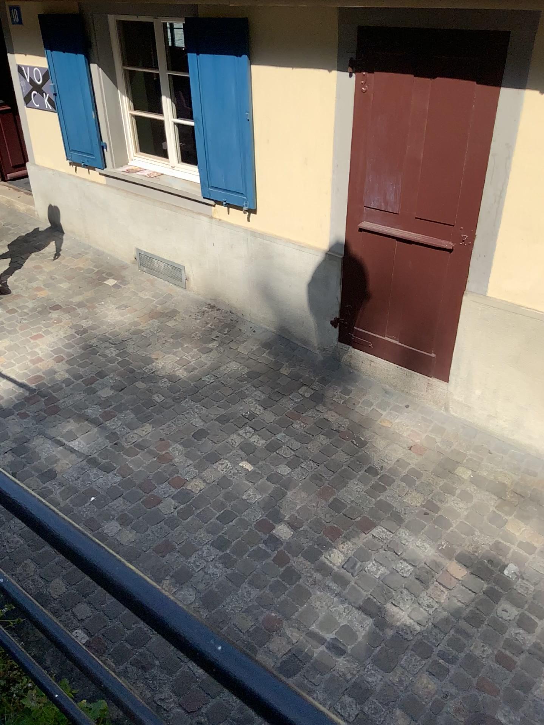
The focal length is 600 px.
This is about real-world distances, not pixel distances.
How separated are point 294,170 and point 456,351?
5.40ft

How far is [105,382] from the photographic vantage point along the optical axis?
4438mm

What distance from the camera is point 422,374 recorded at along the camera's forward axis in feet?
13.8

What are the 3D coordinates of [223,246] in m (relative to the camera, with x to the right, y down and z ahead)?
(-0.41, -0.94, 4.97)

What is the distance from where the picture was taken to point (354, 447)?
398cm

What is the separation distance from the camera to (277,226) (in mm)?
4488

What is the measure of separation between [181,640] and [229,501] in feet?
9.95

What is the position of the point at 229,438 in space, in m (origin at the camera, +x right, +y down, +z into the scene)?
(-0.29, 0.52, 4.01)

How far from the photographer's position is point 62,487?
3.56 m

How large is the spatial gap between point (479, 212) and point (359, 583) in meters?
2.15

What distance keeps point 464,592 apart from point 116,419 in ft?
7.96

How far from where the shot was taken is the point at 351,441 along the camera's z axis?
402 centimetres

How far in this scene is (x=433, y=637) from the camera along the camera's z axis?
2891mm

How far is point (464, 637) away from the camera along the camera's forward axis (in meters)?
2.90

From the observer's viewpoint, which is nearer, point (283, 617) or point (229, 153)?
point (283, 617)

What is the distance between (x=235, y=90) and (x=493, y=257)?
6.92ft

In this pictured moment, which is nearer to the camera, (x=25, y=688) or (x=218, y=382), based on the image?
(x=25, y=688)

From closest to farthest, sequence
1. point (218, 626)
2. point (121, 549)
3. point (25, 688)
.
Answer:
point (25, 688) < point (218, 626) < point (121, 549)

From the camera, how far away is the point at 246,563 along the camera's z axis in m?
3.19

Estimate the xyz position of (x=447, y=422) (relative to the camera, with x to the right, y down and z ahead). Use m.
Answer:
(1.20, 0.42, 4.14)

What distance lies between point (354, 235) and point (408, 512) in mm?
1834

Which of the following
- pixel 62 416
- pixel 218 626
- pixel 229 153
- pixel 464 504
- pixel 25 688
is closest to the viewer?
pixel 25 688

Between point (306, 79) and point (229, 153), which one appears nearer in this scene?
point (306, 79)
